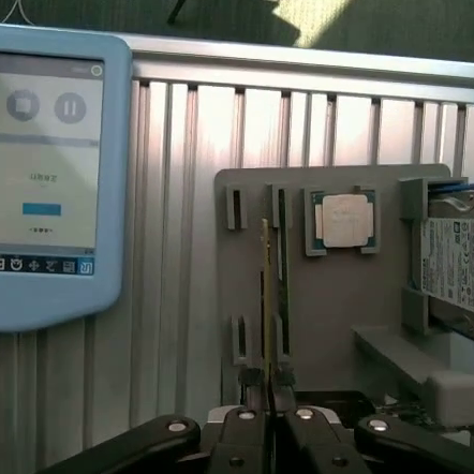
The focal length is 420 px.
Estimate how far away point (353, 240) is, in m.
0.352
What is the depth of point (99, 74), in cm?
31.9
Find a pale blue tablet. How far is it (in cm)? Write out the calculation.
Pixel: (16, 113)
Edges: (17, 27), (17, 330)
Size in pixels = 330 - 27 = 303 px
Actual size ≈ 22.6 cm
Distance from the camera = focal length × actual size / size in pixels = 420 × 22.6 / 303 = 31.3 cm
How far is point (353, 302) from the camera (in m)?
0.369
